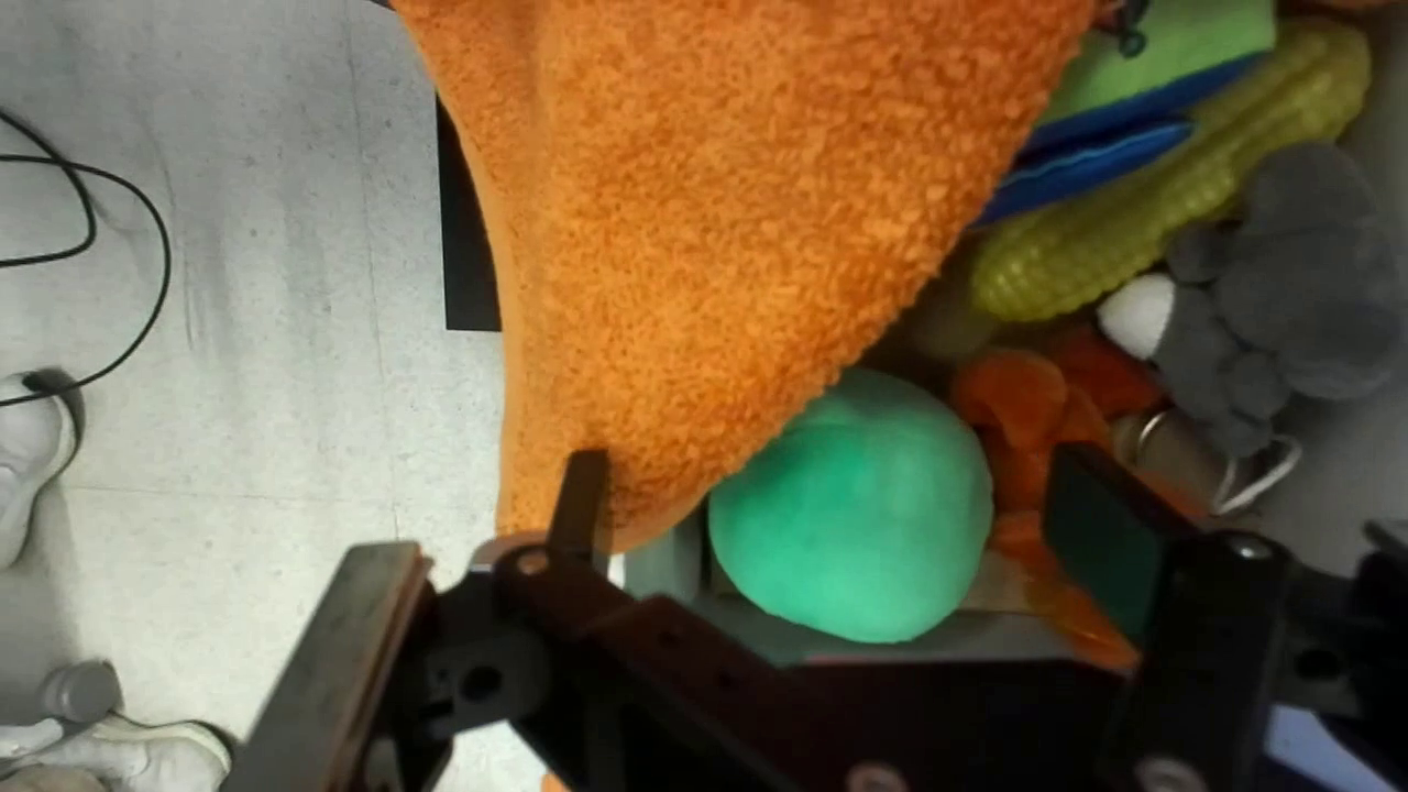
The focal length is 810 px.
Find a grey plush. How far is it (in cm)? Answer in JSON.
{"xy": [1310, 276], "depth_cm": 16.1}
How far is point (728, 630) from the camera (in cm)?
22.2
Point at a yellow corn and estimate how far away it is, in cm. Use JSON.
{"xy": [1165, 208], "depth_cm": 18.0}
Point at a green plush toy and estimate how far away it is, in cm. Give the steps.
Location: (854, 505)
Endpoints: (763, 610), (970, 429)
Apparent size = √((970 - 763)² + (610 - 429)²) = 275 px
Real size ≈ 6.5 cm
Distance = focal length × real size / apparent size = 810 × 6.5 / 275 = 19.1 cm
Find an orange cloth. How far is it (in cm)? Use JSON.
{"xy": [747, 220], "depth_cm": 13.5}
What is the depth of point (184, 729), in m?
0.939
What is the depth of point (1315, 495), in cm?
17.9
